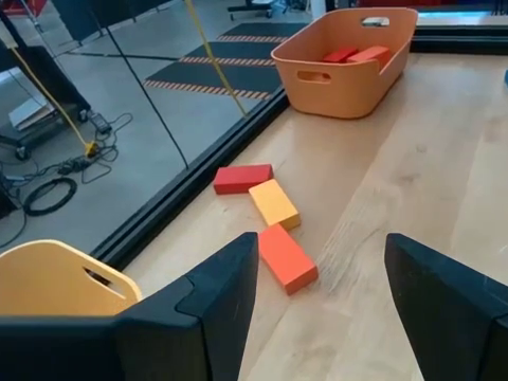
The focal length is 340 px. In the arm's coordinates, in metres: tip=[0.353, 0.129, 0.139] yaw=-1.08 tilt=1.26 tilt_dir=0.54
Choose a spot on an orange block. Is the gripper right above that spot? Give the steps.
Orange block: pixel (293, 268)
Going straight down, the gripper lands: below the picture
Error right in the picture ≈ -0.026 m
Error up in the picture ≈ 0.099 m
Picture right, in the arm's axes = (cos(yaw), sin(yaw)) = (cos(-1.08), sin(-1.08)) = (0.471, -0.882)
Picture up, in the arm's axes = (-sin(yaw), cos(yaw)) = (0.882, 0.471)
Move = error right * picture right + error up * picture up = -0.026 * (0.471, -0.882) + 0.099 * (0.882, 0.471) = (0.075, 0.070) m
New position = tip + move = (0.353, 0.129) + (0.075, 0.070) = (0.428, 0.199) m
Length of the move = sqrt(0.075^2 + 0.070^2) = 0.103 m
Lined up (within 0.02 m)? 0.103 >= 0.02, so no
